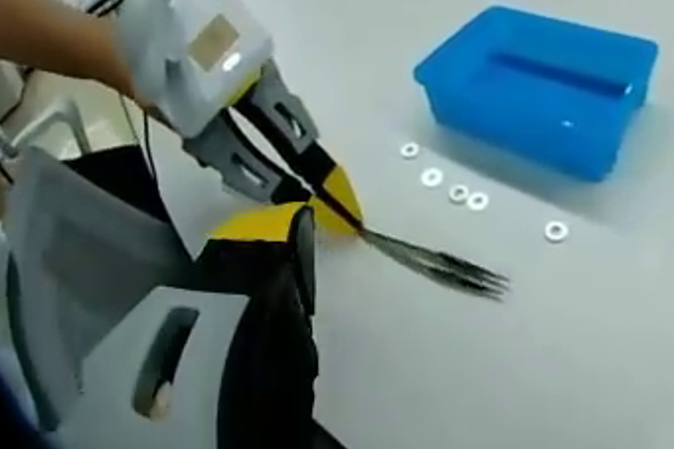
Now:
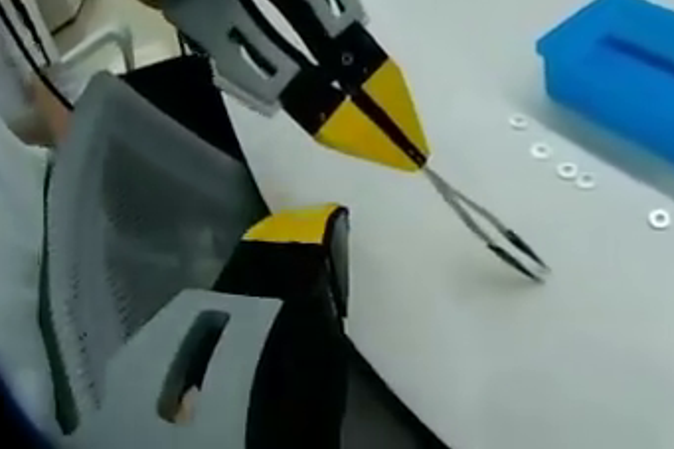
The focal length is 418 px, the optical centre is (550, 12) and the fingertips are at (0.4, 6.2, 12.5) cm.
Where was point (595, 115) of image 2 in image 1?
[483, 135]
